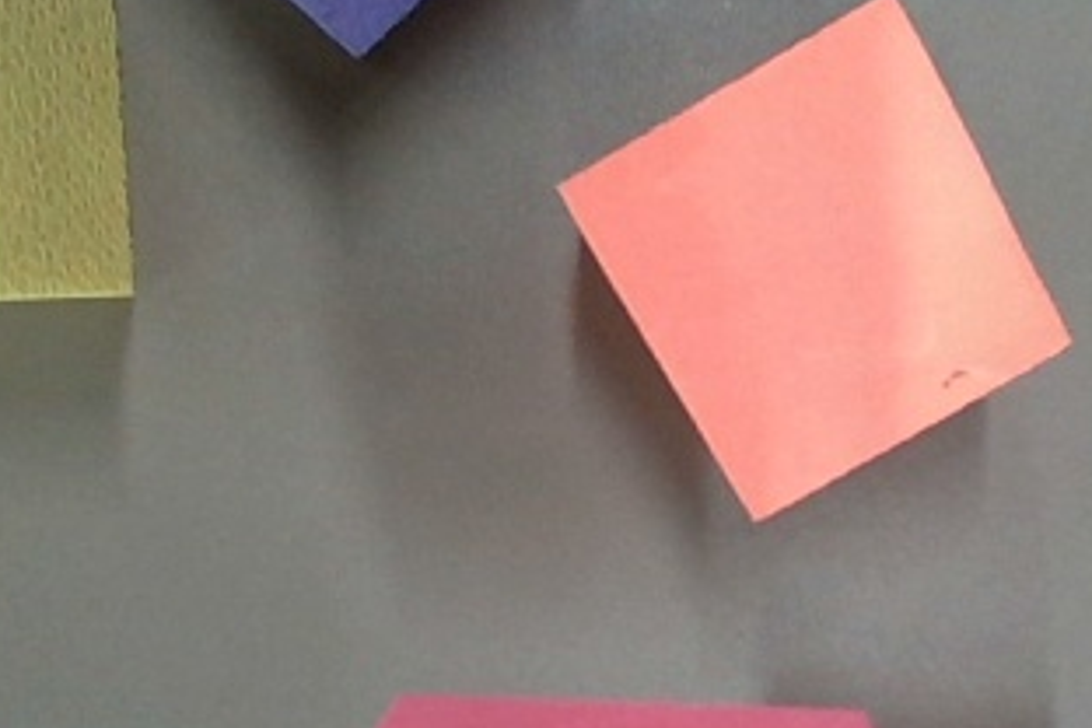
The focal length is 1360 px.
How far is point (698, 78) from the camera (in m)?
0.266
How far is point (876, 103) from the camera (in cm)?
20.9
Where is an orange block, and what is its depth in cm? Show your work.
Position in the image: (810, 250)
Opposite edges: (724, 90), (921, 429)
Apparent span = √((921 - 724)² + (429 - 90)²) = 392 px
Real span ≈ 6.1 cm
Distance = focal length · real span / apparent span = 1360 · 6.1 / 392 = 21.2 cm
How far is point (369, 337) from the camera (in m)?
0.272
